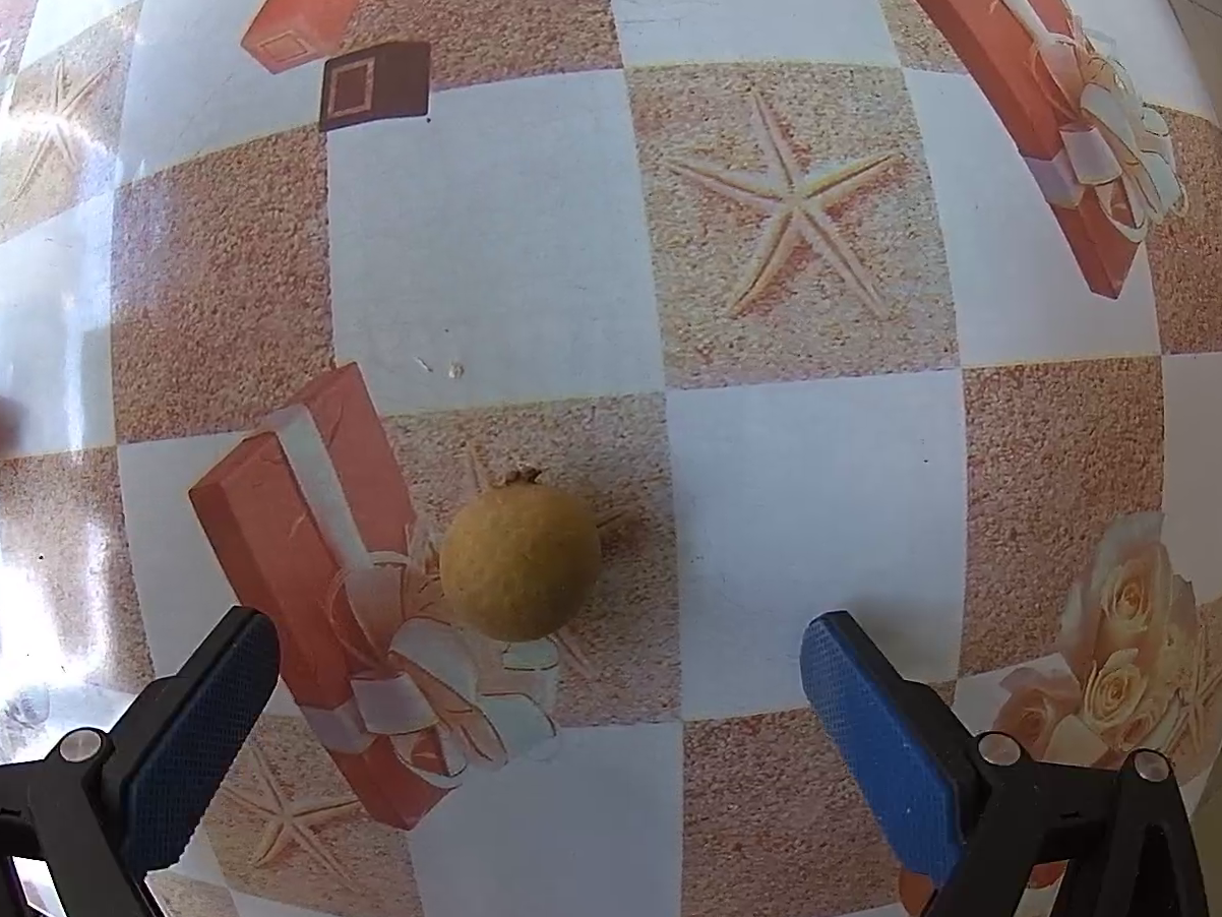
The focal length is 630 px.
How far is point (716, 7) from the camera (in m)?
0.123
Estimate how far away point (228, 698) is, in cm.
9.3
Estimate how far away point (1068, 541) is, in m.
0.116
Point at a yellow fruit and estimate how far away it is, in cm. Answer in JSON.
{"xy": [521, 565], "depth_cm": 11.0}
